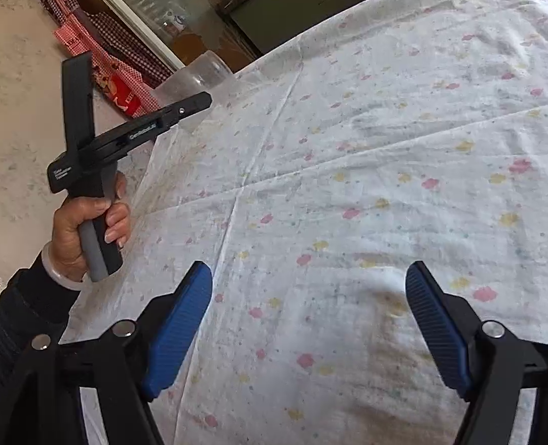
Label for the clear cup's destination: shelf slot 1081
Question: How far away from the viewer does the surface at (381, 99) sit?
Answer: The camera is 8.3 inches from the surface at (381, 99).

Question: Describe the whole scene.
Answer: A pale cloth with small pink and yellow flowers covers most of the view. On the left a hand holds something up, and behind it are a see-through cup and some patterned red material. The two fingers of a gripper reach in from the bottom edge.

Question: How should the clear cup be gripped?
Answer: Gently around its sides, without squeezing.

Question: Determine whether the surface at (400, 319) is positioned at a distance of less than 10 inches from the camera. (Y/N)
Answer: Y.

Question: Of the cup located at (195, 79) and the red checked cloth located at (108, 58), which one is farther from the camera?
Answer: I'd go with the red checked cloth.

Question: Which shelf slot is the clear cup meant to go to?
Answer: Slot 1081.

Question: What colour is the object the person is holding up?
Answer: The object in the person's hand is black.

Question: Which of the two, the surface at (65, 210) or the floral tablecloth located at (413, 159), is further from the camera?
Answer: The more distant is the surface at (65, 210).

